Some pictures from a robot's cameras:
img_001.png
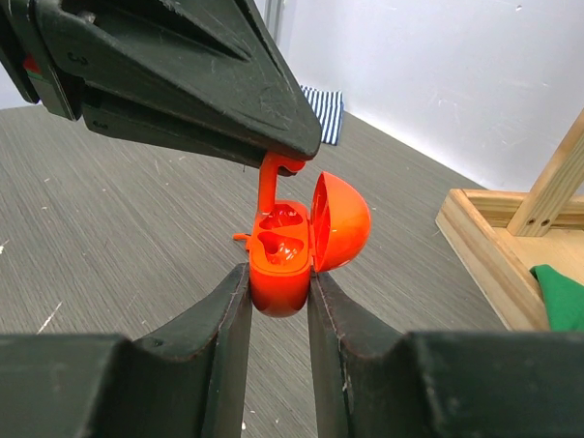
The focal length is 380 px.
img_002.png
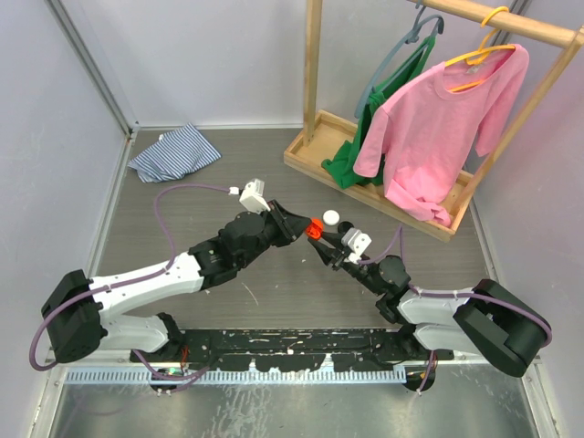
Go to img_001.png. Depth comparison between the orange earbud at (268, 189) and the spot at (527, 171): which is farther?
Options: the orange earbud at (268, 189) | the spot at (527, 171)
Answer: the spot at (527, 171)
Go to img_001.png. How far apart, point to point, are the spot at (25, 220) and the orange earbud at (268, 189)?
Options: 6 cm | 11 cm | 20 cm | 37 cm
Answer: 37 cm
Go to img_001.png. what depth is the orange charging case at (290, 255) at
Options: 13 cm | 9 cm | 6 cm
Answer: 13 cm
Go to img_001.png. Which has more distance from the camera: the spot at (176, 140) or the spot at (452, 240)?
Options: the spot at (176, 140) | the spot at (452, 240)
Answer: the spot at (452, 240)
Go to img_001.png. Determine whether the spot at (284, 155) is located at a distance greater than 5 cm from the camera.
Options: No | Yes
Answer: Yes
